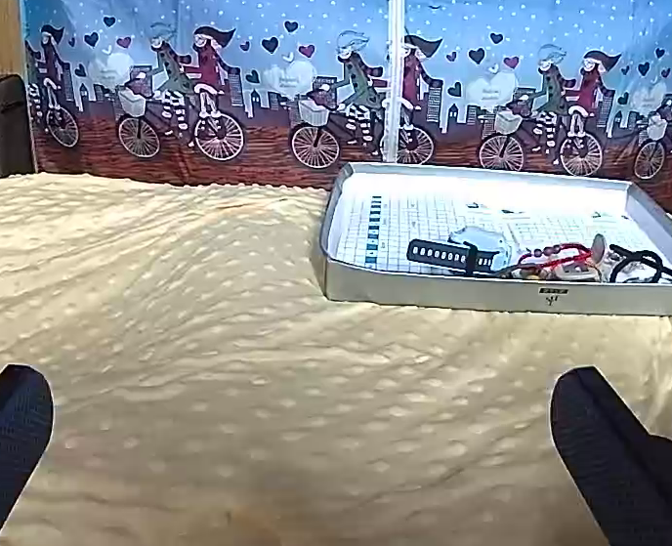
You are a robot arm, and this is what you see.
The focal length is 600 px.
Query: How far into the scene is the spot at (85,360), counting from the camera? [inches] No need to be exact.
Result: It's 15 in away.
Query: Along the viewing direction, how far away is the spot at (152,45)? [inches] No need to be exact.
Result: It's about 42 in away.
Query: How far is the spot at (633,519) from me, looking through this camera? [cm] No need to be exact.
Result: Roughly 8 cm.
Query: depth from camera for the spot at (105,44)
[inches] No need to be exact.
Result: Depth: 42 in.
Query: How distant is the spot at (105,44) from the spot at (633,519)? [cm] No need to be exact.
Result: 120 cm or so.
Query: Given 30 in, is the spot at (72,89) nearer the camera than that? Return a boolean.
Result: False
